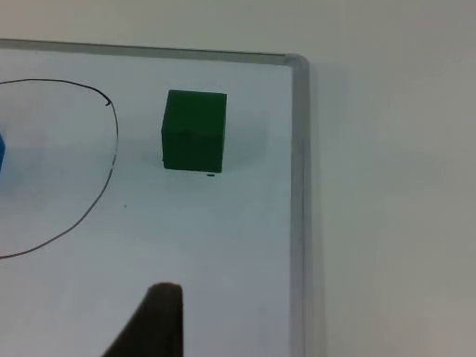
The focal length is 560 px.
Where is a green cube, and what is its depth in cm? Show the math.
Pixel: (192, 132)
Opposite edges: (190, 169), (195, 92)
Size in pixels = √((195 − 190)² + (169 − 92)²) = 77 px
Real size ≈ 6.6 cm
Depth = focal length × real size ÷ size in pixels = 560 × 6.6 ÷ 77 = 48.0 cm
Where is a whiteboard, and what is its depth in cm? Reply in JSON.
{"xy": [42, 311], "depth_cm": 40.5}
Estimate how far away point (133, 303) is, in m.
0.41
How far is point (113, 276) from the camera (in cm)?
42.2
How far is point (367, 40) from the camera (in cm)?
61.5
